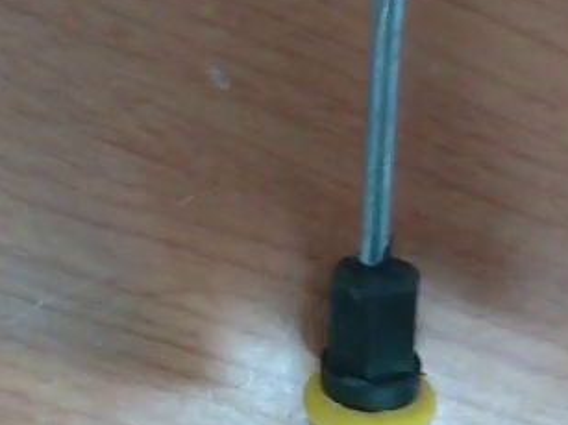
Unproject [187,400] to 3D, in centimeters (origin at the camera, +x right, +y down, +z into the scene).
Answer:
(-1.5, 2.9, 11.6)

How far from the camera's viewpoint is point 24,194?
4.18 inches

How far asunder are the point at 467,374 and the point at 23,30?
0.082 m

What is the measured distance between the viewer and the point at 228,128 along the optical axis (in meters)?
0.103

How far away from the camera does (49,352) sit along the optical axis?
113mm

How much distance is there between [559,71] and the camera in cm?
9.9

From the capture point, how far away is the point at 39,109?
0.336 feet

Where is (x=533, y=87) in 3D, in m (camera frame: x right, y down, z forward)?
(0.036, -0.018, 0.100)

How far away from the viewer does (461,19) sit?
0.320 feet

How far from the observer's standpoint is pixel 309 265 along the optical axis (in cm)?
10.9

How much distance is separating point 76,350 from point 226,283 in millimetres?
25

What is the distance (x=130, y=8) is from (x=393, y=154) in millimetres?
40

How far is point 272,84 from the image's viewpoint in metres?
0.101

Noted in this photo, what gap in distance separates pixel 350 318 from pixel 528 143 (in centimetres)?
3.6

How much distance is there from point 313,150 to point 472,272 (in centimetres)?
3.1

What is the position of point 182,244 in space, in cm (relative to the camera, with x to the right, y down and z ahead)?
(-1.4, 0.5, 10.8)

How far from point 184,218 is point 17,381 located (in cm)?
3.7

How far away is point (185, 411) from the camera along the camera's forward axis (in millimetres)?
116
